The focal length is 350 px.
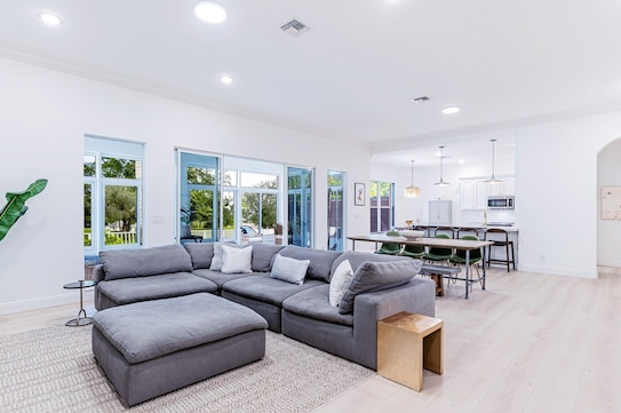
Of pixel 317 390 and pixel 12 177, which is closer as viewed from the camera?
pixel 317 390

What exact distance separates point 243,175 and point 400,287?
690 cm

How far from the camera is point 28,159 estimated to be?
12.9 ft

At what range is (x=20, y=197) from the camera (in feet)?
11.4

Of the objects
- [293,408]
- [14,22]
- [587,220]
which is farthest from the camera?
[587,220]

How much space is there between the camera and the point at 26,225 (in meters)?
3.90

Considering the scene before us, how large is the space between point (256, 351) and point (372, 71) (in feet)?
11.6

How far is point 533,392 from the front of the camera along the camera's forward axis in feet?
7.38

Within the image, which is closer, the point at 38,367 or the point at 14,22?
the point at 38,367

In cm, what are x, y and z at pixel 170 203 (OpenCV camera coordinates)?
(-208, -5, 513)

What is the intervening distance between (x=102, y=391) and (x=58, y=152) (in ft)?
10.3

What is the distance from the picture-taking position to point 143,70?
14.3 ft

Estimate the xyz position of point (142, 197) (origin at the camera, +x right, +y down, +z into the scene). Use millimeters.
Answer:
(-2394, -128, 4883)

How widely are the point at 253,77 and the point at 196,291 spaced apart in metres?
2.82

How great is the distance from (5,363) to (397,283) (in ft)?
10.2

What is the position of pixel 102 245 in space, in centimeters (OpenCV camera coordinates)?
(-455, 85, 747)

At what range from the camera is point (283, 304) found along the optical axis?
3211 mm

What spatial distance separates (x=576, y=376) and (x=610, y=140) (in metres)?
4.95

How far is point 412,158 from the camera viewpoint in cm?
1040

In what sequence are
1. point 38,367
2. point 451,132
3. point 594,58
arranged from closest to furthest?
point 38,367, point 594,58, point 451,132

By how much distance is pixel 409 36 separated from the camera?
3494mm

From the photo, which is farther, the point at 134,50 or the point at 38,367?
the point at 134,50

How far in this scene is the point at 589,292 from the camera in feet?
16.3
